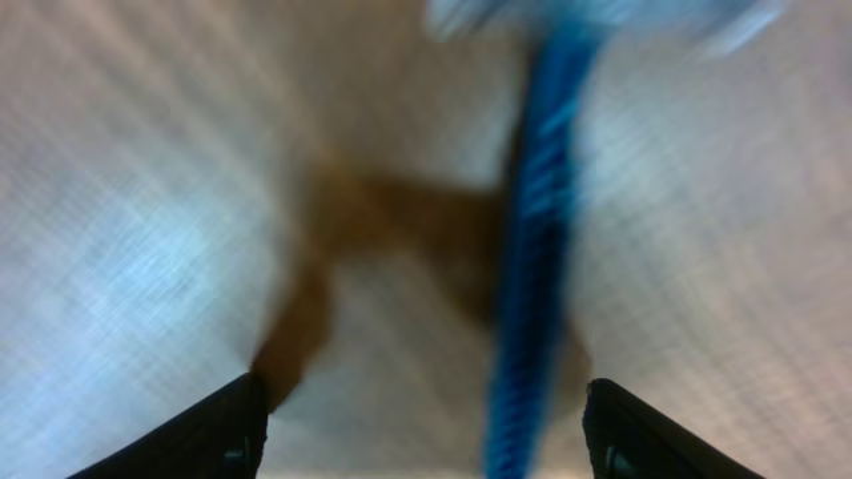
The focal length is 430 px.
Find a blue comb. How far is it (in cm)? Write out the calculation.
Pixel: (542, 212)
Endpoints: (506, 248), (566, 256)
Size in pixels = sqrt((566 - 506)**2 + (256 - 248)**2) = 61 px
True size ~ 1.3 cm
Depth = focal length * true size / size in pixels = 430 * 1.3 / 61 = 9.2 cm
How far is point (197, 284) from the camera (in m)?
0.086
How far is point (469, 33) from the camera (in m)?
0.073
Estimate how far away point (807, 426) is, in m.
0.111
